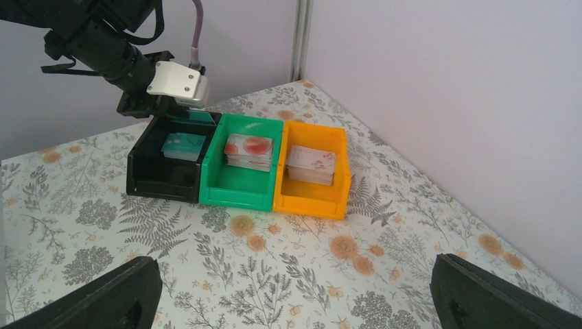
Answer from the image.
Q: Direction to move the green tray at pixel 237,195 so it's aligned with the gripper (right/left, image frame)? Answer in JSON.
A: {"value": "right"}
Q: Along the camera's axes, how far is it from the orange tray at pixel 304,200 to the green tray at pixel 237,195 in each of left/right, up/down and forward/back? (Unit: m) Count right and down and forward as positive. Answer in JSON.
A: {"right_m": -0.110, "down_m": -0.009, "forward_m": 0.000}
